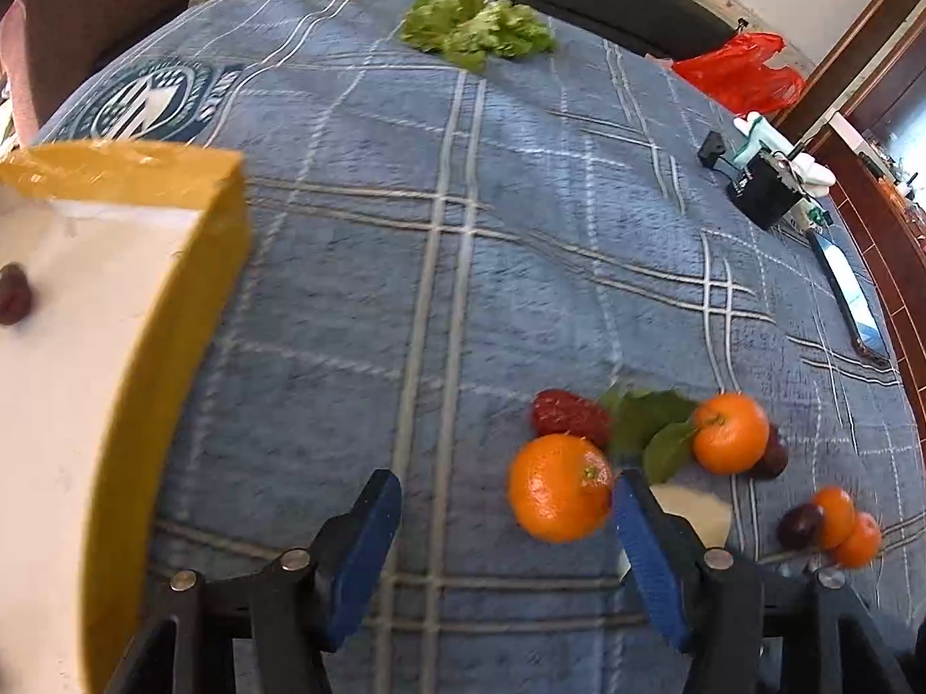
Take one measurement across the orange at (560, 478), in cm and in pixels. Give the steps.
True span ≈ 3.5 cm
Endpoints: (560, 434), (560, 542)
Apparent span = 542 − 434 = 108 px
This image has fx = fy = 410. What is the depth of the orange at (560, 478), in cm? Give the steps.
Distance = focal length × true span ÷ apparent span = 410 × 3.5 ÷ 108 = 13.3 cm
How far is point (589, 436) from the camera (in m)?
0.145
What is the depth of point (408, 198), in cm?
17.6
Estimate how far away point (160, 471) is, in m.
0.093
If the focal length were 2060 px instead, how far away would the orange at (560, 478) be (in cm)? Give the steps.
Distance = focal length × true span ÷ apparent span = 2060 × 3.5 ÷ 108 = 66.8 cm
